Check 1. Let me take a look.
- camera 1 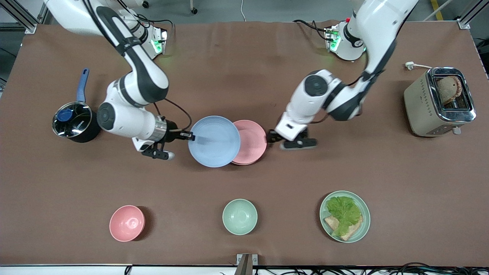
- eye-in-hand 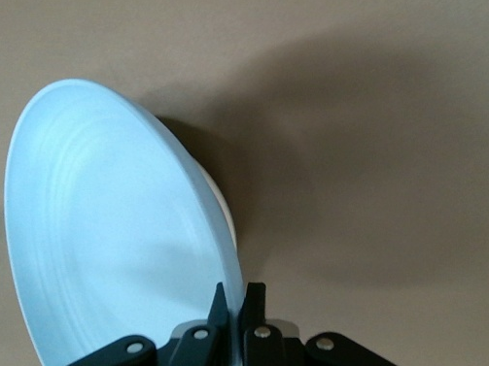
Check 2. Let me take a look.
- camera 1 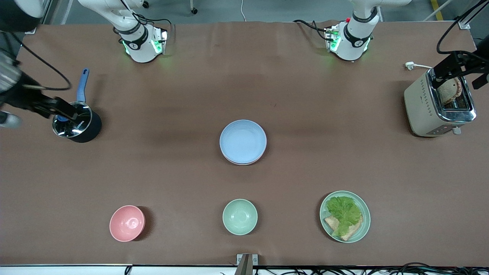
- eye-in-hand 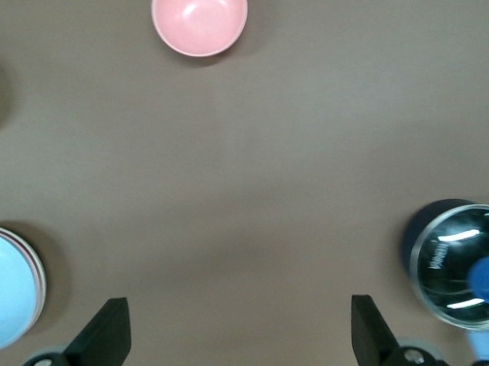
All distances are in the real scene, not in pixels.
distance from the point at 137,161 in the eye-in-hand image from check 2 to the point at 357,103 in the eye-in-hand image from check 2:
36 cm
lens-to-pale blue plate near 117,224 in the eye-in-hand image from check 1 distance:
22 cm
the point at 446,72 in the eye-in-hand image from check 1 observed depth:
22 cm
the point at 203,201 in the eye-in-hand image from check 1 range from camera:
14 cm
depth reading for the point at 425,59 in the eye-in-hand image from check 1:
23 cm
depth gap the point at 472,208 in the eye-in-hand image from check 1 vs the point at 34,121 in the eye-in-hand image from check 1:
4 cm
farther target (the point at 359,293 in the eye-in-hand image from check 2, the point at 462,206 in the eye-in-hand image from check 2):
The point at 359,293 in the eye-in-hand image from check 2
